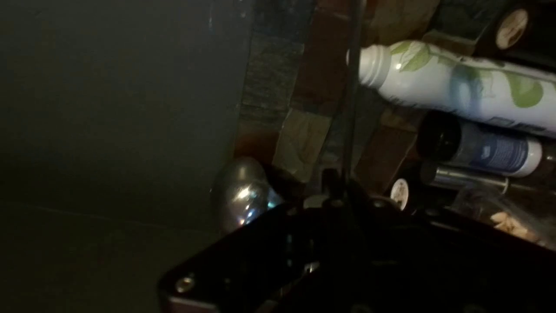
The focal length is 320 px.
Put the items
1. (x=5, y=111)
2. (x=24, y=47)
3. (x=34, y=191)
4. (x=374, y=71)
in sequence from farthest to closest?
1. (x=34, y=191)
2. (x=5, y=111)
3. (x=24, y=47)
4. (x=374, y=71)

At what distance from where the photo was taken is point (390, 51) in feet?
0.820

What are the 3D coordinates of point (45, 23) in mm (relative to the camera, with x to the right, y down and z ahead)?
(-220, -126, 298)

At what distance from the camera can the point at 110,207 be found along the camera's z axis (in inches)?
18.59

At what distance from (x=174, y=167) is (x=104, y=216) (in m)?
0.171

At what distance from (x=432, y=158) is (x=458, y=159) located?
0.072 feet

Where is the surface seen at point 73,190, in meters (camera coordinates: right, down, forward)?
(-0.293, 0.046, 0.452)

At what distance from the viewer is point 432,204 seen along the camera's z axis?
0.357m

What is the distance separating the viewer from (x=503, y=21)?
0.256m

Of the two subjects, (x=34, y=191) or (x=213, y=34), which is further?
(x=34, y=191)

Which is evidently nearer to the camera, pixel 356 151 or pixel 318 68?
pixel 318 68

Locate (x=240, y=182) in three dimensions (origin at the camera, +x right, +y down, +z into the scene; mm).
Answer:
(-42, 26, 333)

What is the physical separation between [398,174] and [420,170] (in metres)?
0.030

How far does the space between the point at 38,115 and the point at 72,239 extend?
18.6cm

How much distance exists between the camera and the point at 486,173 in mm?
333

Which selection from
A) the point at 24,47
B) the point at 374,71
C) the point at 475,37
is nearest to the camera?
the point at 374,71

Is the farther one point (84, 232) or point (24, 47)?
point (84, 232)

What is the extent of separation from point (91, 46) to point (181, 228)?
0.950 feet

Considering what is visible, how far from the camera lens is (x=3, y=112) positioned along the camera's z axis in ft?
1.214

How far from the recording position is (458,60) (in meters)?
0.248

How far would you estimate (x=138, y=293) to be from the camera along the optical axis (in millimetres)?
420

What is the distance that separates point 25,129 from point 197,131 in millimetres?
213

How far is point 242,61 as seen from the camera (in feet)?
0.994
